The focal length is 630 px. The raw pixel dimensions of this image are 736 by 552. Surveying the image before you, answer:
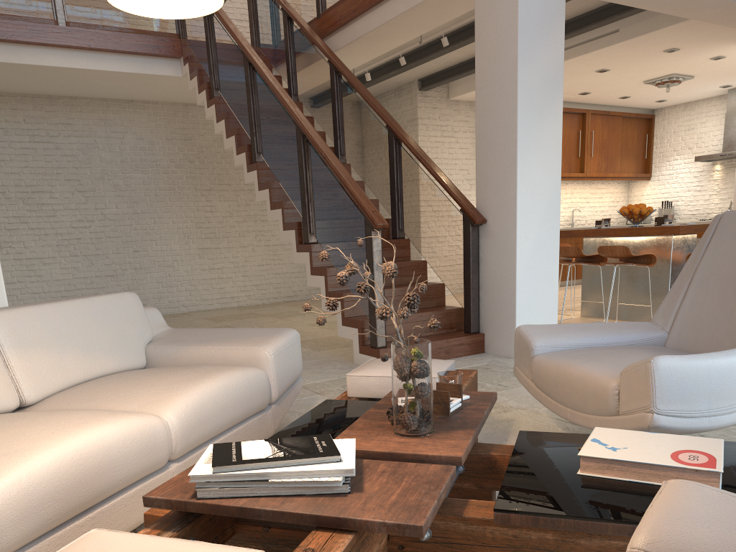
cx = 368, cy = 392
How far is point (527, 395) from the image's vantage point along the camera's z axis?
372cm

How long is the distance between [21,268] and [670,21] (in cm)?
791

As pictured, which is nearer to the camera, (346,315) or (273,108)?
(346,315)

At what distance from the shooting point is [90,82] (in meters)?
7.34

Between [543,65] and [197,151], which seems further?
[197,151]

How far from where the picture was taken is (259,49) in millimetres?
7568

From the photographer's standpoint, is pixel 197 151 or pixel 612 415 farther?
pixel 197 151

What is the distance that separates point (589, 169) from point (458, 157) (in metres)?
2.42

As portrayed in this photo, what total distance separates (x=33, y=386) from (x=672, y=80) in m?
8.90

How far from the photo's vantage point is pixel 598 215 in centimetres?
1112

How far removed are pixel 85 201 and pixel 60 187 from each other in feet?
1.08

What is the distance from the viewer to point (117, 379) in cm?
269

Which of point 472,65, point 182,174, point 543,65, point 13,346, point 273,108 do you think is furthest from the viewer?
point 182,174

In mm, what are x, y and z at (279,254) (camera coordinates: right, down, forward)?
(-1388, -2170, 9800)

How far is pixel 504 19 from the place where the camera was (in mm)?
4312

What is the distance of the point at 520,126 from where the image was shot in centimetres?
439

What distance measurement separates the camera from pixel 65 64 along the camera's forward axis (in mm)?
6679

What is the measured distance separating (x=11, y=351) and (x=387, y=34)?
521 centimetres

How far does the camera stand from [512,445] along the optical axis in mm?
1971

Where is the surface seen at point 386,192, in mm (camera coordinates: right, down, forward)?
(169, -1843, 5781)

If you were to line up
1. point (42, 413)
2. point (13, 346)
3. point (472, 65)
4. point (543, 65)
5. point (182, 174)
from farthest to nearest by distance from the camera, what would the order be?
point (182, 174) > point (472, 65) > point (543, 65) > point (13, 346) > point (42, 413)

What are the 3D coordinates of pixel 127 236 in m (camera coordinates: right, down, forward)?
(-3.31, -2.15, 8.62)

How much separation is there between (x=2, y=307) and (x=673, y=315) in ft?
9.76
